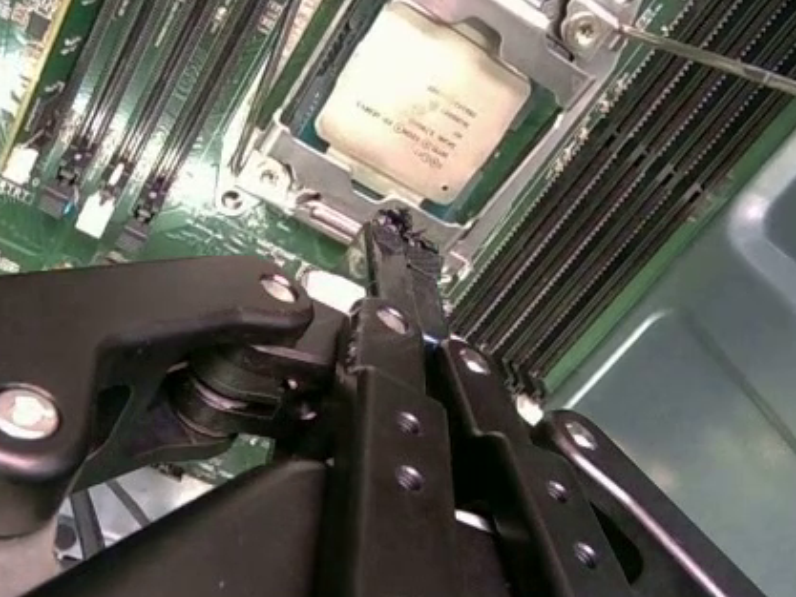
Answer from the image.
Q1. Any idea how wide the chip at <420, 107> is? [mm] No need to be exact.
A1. 43 mm

